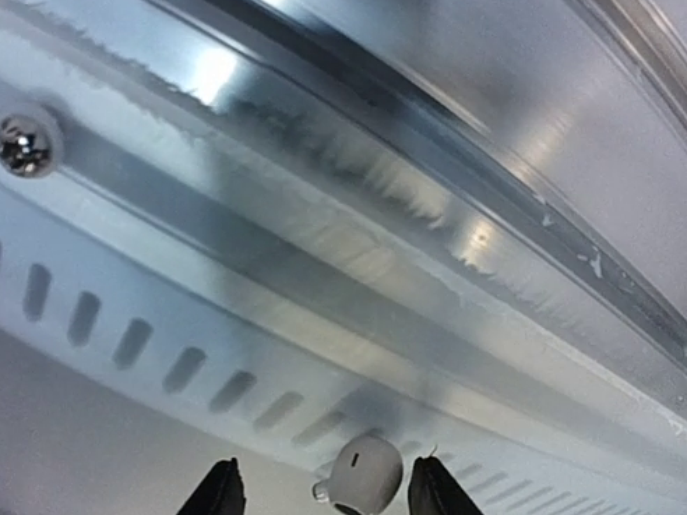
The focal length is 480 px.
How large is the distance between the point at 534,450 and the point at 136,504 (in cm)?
13.4

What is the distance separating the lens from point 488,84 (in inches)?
2.31

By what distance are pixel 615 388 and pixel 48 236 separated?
0.125m

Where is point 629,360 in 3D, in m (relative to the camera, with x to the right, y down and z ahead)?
(0.064, 0.024, 0.092)

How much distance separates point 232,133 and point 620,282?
0.072 m

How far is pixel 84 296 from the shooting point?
8.2 cm

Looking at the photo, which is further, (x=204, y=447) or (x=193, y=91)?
(x=204, y=447)

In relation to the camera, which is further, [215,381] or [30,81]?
[215,381]

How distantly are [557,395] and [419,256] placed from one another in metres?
0.054

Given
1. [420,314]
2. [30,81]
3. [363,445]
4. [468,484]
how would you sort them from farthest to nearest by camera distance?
[468,484] > [363,445] > [420,314] > [30,81]

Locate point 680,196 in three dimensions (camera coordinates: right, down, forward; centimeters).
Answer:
(5.8, -1.0, 6.8)

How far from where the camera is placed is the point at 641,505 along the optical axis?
149 millimetres

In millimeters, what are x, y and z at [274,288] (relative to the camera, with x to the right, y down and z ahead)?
(-12, 5, 79)

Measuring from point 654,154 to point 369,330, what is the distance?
5.7 cm

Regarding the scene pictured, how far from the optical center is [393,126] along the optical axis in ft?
0.205

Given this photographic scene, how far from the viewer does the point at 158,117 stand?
6.1 cm

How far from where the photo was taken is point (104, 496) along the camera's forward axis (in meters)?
0.143

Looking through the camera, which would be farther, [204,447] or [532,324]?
[204,447]

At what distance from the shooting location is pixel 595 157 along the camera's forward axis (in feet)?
0.211

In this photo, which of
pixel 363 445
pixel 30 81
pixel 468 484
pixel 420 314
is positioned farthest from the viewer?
pixel 468 484

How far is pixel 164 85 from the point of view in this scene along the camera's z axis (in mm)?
59

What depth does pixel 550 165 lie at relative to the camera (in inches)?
2.58
